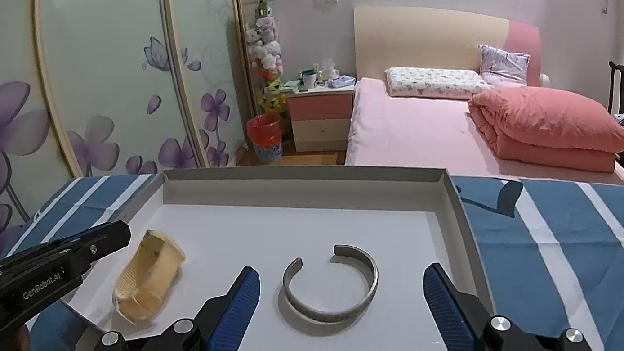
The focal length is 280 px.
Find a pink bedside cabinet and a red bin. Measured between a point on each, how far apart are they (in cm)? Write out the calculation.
Pink bedside cabinet: pixel (320, 121), depth ~ 186.4 cm
Red bin: pixel (265, 137), depth ~ 184.5 cm
Offset across the image ~ 39.8 cm
Depth offset = 186.4 - 184.5 = 1.9 cm
Straight-line distance = sqrt(offset across the image**2 + depth offset**2) = sqrt(39.8**2 + 1.9**2) = 39.8 cm
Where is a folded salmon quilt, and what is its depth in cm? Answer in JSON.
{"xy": [545, 130], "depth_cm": 79.7}
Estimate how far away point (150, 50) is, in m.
0.979
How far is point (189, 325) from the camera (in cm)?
6.9
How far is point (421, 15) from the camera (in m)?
1.606
